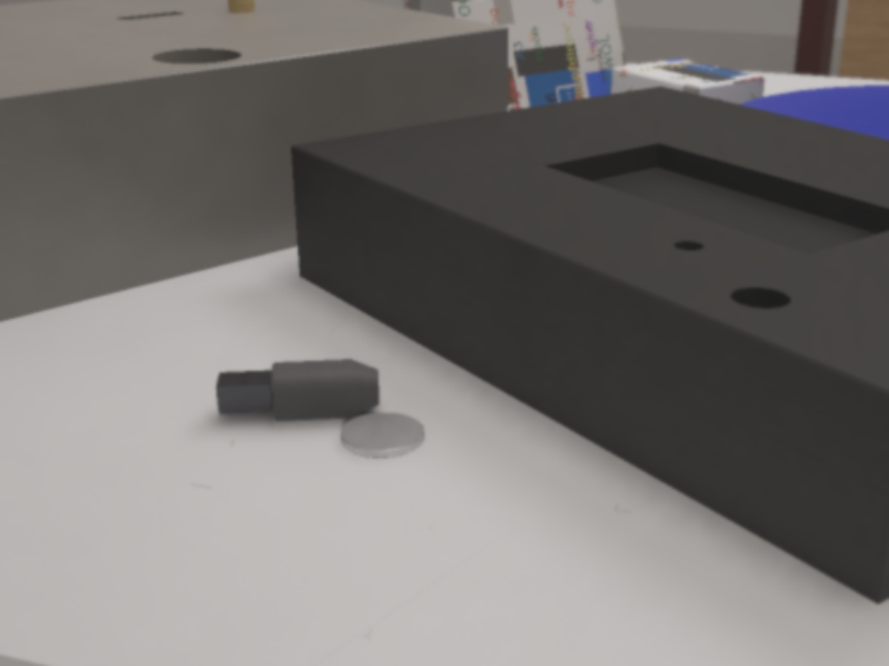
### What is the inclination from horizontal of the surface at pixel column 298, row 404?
89°.

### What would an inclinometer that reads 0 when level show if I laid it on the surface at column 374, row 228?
90°.

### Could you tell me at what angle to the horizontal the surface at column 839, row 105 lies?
13°.

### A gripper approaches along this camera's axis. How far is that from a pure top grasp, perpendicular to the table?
67°.

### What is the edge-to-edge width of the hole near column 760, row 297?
0.01 meters.

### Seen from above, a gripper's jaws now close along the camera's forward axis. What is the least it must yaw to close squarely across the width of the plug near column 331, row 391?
5°.

